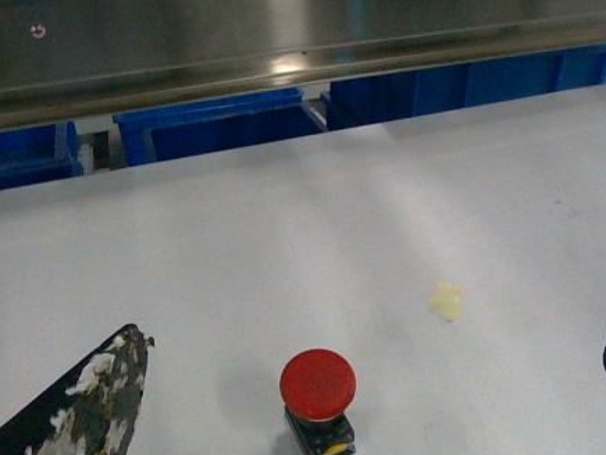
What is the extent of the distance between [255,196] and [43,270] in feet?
0.58

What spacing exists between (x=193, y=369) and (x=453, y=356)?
171 mm

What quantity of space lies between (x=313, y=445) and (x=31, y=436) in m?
0.24

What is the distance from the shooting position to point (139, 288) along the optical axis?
42.0cm

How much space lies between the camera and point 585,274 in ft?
1.41

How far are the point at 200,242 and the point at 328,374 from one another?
0.686 ft

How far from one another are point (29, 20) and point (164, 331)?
0.23 meters

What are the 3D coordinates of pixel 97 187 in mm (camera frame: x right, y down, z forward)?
(-181, -36, 509)

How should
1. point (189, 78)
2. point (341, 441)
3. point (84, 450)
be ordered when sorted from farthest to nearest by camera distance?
point (189, 78) → point (341, 441) → point (84, 450)

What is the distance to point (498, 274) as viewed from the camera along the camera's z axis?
16.86 inches

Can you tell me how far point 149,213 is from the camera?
48.2 centimetres

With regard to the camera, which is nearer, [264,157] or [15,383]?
[15,383]

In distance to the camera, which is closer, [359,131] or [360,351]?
[360,351]

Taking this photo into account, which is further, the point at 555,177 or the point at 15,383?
the point at 555,177

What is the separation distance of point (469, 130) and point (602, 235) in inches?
7.08

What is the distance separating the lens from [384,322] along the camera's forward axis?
395 mm

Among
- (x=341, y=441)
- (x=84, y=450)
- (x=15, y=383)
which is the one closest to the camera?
(x=84, y=450)

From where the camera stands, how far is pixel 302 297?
41.3cm

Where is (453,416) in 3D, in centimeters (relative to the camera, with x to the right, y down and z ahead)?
(9.2, 11.6, 34.1)

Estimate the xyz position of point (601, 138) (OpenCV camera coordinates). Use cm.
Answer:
(31.3, -9.4, 57.1)

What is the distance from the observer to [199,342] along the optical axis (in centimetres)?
38.3

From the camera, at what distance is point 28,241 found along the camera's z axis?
0.46 metres

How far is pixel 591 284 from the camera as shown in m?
0.42
